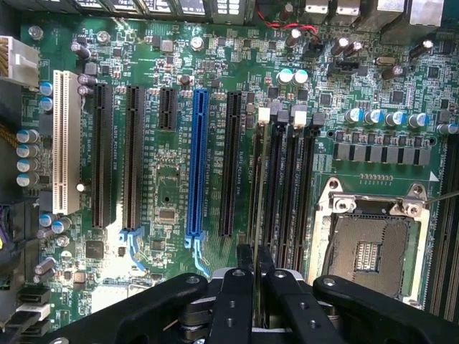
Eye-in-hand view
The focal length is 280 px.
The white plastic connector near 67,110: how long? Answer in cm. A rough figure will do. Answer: 8
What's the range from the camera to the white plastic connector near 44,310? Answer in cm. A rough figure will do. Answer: 18
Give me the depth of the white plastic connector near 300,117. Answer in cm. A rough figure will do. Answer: 16
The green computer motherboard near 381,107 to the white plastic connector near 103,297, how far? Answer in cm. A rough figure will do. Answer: 22
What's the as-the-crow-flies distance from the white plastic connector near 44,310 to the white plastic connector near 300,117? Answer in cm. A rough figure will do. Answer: 20
